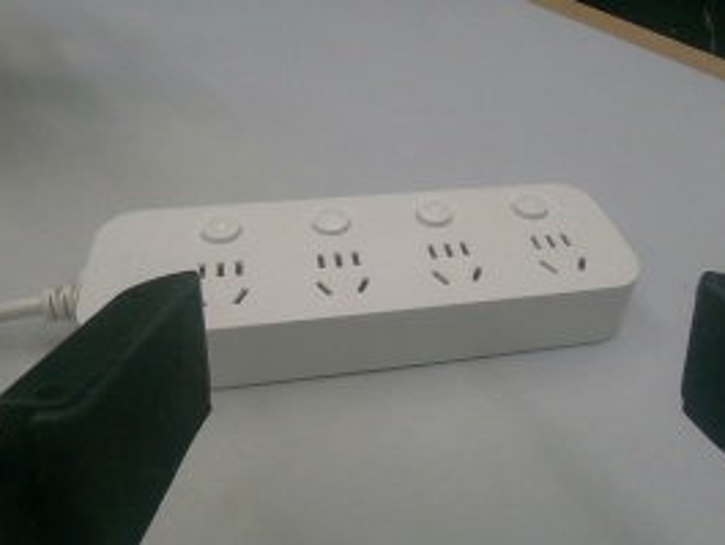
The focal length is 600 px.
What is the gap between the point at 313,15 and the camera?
0.490 metres

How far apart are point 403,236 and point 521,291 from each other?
0.050 meters

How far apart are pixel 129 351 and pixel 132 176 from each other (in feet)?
0.849

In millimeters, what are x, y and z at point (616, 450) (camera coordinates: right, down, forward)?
(87, 61, 201)

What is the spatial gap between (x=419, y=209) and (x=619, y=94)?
247mm

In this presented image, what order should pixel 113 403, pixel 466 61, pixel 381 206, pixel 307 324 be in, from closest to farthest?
1. pixel 113 403
2. pixel 307 324
3. pixel 381 206
4. pixel 466 61

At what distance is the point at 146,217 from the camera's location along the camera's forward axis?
0.760ft

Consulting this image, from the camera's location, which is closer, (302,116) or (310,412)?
(310,412)

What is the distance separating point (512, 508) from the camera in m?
0.185

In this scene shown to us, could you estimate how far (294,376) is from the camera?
8.41 inches

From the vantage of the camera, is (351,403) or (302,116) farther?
(302,116)

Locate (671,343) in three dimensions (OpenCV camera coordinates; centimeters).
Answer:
(12.6, 2.9, 23.8)

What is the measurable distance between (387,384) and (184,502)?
77mm

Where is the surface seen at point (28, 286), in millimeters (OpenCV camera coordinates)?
(-136, 5, 245)

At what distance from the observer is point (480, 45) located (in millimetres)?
462

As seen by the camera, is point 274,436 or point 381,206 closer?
point 274,436

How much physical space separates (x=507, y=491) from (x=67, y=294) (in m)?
0.164

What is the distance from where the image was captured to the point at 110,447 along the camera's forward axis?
2.59 inches

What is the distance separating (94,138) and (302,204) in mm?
159

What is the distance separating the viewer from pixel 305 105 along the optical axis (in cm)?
37.3

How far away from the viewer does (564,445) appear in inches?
7.95

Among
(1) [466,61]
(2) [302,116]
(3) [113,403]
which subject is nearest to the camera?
(3) [113,403]

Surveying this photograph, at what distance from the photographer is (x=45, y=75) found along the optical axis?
0.384 metres
